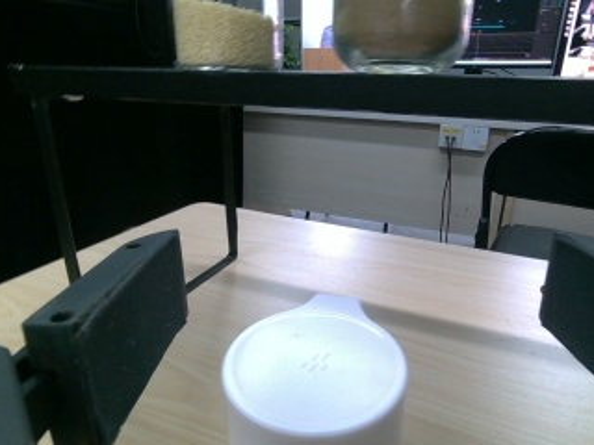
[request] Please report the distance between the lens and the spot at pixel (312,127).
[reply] 164.6 cm
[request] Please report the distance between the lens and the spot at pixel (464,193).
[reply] 146.1 cm
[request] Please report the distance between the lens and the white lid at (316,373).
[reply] 12.5 cm
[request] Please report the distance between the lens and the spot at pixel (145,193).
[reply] 159.0 cm
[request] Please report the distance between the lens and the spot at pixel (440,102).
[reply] 15.6 cm
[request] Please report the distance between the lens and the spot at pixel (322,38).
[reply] 438.1 cm
